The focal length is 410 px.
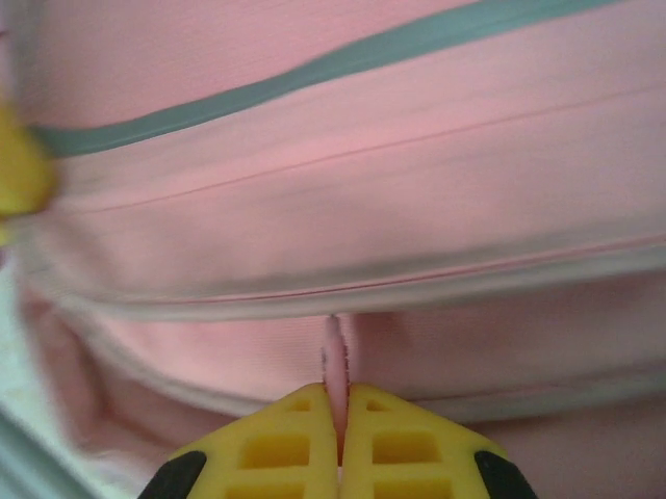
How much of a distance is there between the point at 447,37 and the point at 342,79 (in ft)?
0.083

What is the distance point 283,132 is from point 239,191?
0.061 feet

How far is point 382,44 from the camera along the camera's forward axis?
96mm

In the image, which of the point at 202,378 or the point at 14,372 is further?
the point at 14,372

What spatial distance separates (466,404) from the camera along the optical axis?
100 mm

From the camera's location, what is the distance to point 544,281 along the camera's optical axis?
0.090 metres

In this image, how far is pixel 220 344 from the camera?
11.4cm

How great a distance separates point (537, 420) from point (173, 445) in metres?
0.099

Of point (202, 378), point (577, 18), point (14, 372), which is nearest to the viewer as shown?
point (577, 18)

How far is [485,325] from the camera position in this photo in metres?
0.097

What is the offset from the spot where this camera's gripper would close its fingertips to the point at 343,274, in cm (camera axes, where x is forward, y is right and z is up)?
(1.0, 0.2, 3.0)

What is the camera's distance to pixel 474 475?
5.7cm

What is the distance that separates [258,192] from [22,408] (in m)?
0.225

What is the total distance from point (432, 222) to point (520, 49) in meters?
0.041

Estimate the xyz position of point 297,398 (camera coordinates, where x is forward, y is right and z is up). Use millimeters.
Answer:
(83, -7, -29)

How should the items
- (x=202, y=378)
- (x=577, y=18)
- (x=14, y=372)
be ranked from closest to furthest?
(x=577, y=18)
(x=202, y=378)
(x=14, y=372)

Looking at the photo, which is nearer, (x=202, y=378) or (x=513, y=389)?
(x=513, y=389)

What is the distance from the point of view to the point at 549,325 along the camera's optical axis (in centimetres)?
9.2

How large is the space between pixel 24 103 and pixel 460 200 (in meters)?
0.145

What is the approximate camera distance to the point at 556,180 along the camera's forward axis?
3.42 inches

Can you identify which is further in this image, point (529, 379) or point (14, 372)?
point (14, 372)

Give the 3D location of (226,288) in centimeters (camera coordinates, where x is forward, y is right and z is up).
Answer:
(10.8, -2.8, -0.9)

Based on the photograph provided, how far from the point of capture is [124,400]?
0.128m

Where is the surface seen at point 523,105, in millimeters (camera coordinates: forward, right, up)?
(86, 40, 31)

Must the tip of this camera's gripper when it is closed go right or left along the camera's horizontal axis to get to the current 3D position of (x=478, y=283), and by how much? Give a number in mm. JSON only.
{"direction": "right", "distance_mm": 33}

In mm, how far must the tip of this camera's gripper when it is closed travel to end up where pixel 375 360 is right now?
18

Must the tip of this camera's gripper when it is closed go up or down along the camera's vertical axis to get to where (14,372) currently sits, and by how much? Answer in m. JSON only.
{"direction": "down", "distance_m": 0.033}
